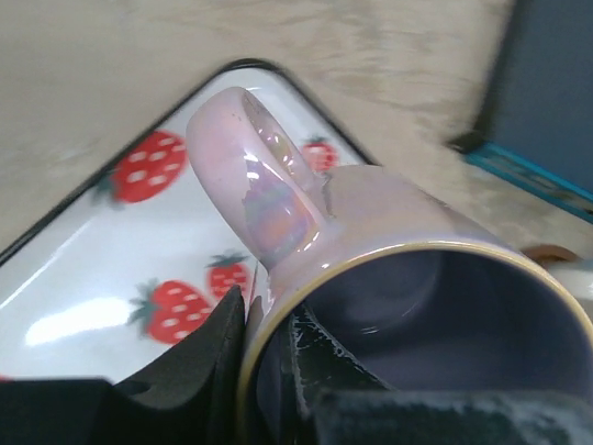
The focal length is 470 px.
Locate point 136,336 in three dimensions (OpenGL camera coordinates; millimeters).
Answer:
(-116, -83, -342)

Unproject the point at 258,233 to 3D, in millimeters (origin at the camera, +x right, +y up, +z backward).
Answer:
(-9, -2, -109)

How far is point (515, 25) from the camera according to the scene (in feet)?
1.414

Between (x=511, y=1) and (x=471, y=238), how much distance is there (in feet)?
1.539

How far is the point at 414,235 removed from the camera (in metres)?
0.099

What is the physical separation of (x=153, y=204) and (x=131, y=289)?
65 millimetres

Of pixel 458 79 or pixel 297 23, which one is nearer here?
pixel 297 23

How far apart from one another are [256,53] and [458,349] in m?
0.318

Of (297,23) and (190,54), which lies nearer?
(190,54)

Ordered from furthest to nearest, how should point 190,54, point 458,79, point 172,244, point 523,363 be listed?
point 458,79
point 190,54
point 172,244
point 523,363

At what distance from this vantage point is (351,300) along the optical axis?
0.172 meters

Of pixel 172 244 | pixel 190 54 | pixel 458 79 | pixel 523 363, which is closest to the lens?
pixel 523 363

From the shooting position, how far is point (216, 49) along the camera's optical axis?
1.276 feet

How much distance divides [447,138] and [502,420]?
0.425 meters

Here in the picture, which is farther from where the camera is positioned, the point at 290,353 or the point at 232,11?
the point at 232,11

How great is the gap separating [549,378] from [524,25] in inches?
15.33

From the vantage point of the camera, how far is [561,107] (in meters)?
0.411

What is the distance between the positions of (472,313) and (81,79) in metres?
0.336

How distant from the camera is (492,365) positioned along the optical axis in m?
0.141

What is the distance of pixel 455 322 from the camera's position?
0.519 feet

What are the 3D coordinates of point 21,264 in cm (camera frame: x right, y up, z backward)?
(-19.1, -2.9, -32.4)

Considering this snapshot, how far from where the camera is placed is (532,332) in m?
0.125

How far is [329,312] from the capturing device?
0.170 meters
